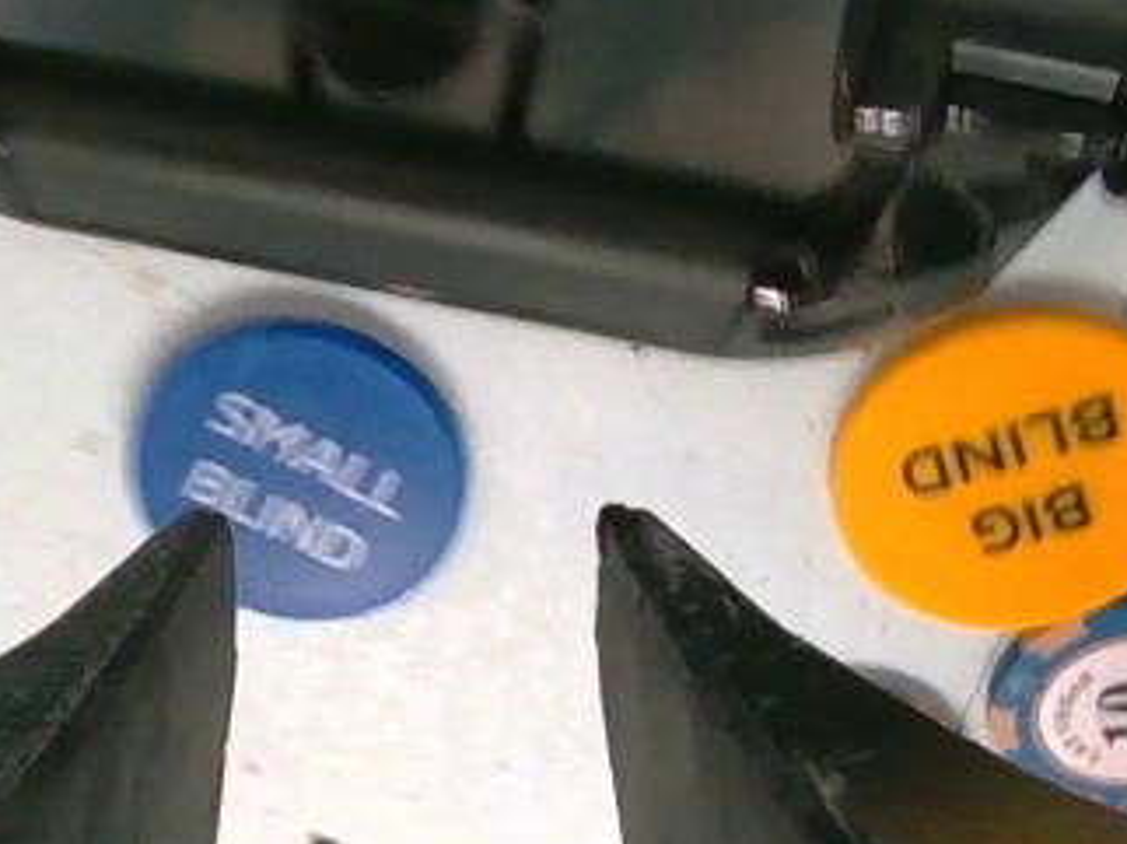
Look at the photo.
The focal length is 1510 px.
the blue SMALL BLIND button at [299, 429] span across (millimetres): 47
